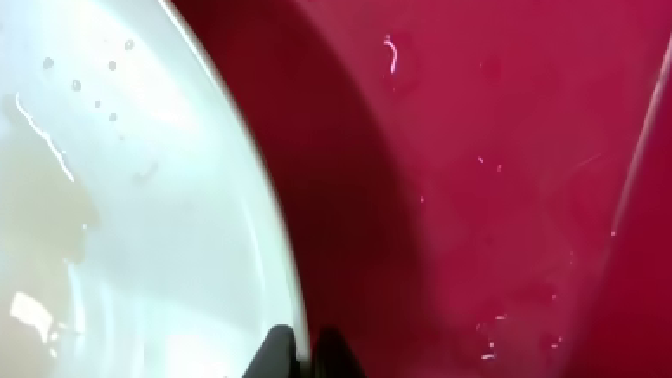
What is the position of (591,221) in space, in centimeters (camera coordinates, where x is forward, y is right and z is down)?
(9.3, 4.1, 0.5)

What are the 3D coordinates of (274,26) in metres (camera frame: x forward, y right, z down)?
(0.096, -0.011, -0.028)

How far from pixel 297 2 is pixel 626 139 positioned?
57 millimetres

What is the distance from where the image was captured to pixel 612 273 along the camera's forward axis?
0.093 metres

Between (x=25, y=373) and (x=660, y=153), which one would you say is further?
(x=25, y=373)

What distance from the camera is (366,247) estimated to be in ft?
0.334

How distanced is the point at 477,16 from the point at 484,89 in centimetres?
1.2

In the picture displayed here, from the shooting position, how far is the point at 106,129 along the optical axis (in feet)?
0.345

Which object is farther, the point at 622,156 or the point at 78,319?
the point at 78,319

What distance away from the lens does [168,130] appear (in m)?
0.102

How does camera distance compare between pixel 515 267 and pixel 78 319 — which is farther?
pixel 78 319

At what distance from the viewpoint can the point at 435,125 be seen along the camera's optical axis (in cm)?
9.5

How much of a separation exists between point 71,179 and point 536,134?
88mm

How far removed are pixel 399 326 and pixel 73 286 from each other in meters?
0.068

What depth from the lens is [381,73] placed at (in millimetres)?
95

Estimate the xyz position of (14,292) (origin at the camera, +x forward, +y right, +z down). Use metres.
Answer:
(0.121, -0.071, 0.023)

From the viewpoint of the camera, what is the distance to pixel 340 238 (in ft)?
0.336

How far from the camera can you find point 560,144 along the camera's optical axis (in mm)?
91

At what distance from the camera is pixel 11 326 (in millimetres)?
124

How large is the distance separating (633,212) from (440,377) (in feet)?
0.142
